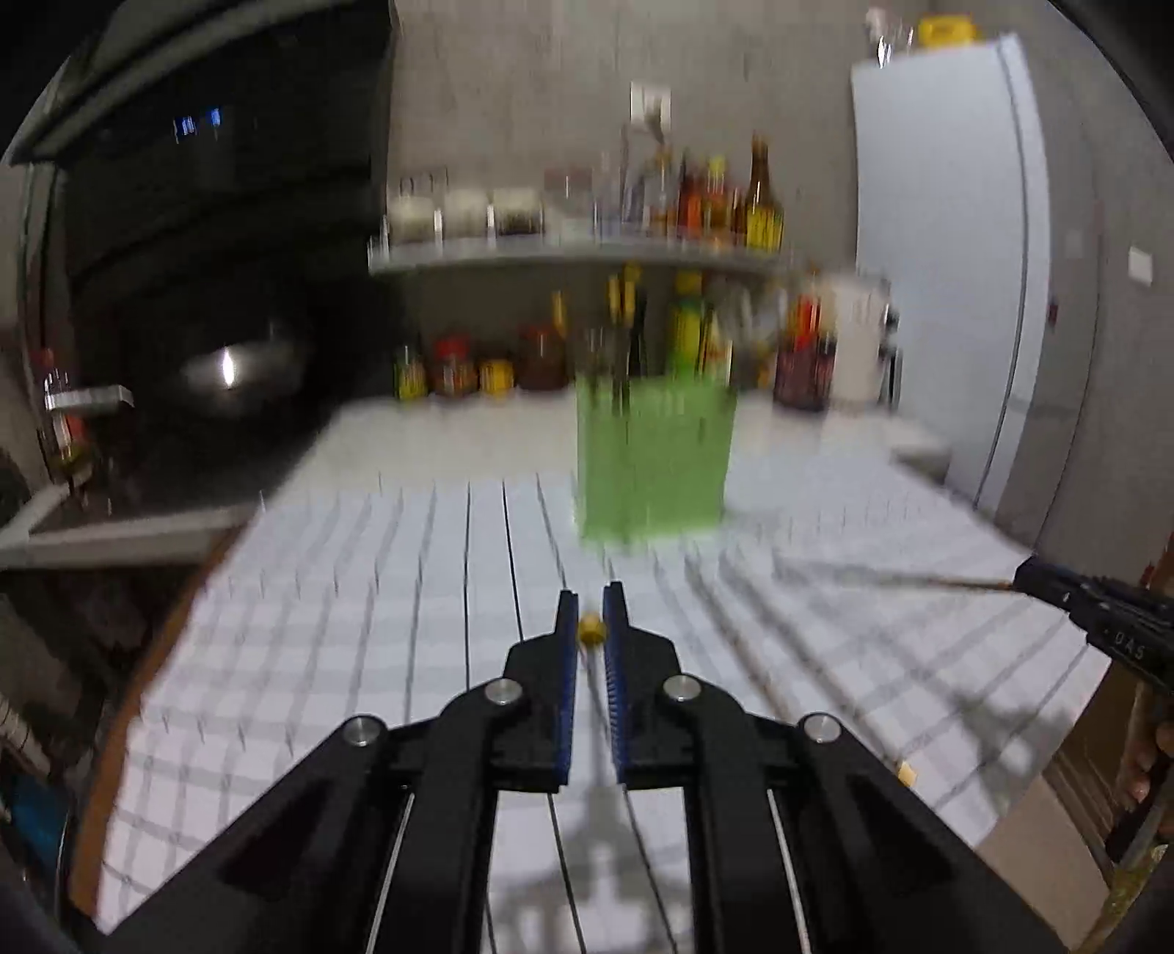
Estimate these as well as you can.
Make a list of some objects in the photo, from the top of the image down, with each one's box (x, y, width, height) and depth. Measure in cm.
glass bottle: [744, 134, 40, 118]; 70.1 cm
glass bottle: [646, 149, 31, 87]; 70.5 cm
glass bottle: [677, 153, 26, 85]; 72.1 cm
glass bottle: [703, 156, 27, 86]; 69.9 cm
glass jar: [543, 166, 53, 75]; 67.1 cm
glass bottle: [729, 187, 17, 59]; 71.9 cm
glass jar: [492, 189, 51, 48]; 65.4 cm
glass jar: [442, 189, 47, 51]; 62.5 cm
wall shelf: [368, 235, 427, 42]; 60.3 cm
white electric kettle: [815, 273, 85, 134]; 73.6 cm
glass jar: [517, 324, 51, 67]; 80.4 cm
red-lidded jar: [432, 335, 45, 63]; 78.4 cm
glass jar: [394, 344, 34, 57]; 78.2 cm
glass jar: [479, 357, 35, 39]; 81.5 cm
green box: [577, 378, 160, 164]; 39.0 cm

